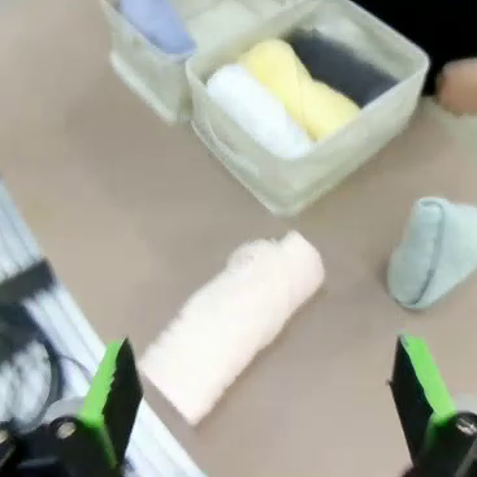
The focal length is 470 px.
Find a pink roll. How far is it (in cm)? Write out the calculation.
Position in the image: (233, 322)
Endpoints: (163, 396), (304, 237)
Apparent span = sqrt((304 - 163)^2 + (396 - 237)^2) = 213 px
True span: about 24.2 cm
Distance from the camera = focal length * true span / apparent span = 470 * 24.2 / 213 = 53.4 cm
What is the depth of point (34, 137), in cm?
68.9
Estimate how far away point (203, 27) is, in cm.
81.0
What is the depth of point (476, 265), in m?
0.60
